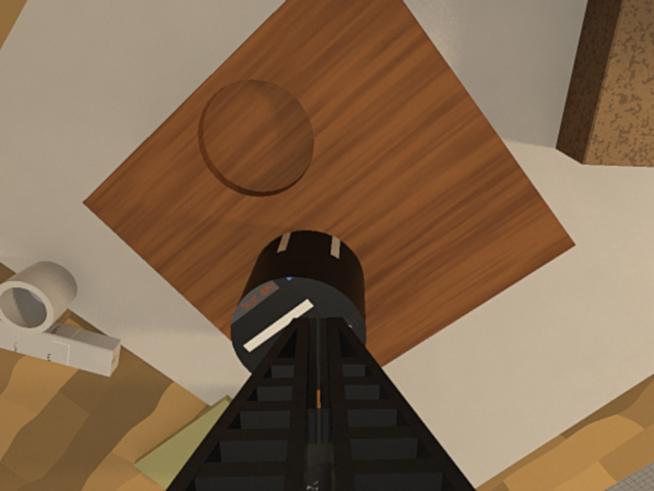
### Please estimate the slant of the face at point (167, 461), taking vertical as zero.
Around 90 deg.

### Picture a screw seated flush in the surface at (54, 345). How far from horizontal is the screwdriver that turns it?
Around 90 deg.

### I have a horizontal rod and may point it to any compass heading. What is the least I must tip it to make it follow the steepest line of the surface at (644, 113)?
Around 0 deg.

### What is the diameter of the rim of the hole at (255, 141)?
Around 44 mm.

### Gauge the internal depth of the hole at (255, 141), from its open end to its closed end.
Around 7 mm.

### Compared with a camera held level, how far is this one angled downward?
Around 66 deg.

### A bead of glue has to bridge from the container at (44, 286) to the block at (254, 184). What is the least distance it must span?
Around 83 mm.

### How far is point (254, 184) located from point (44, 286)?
Around 148 mm.

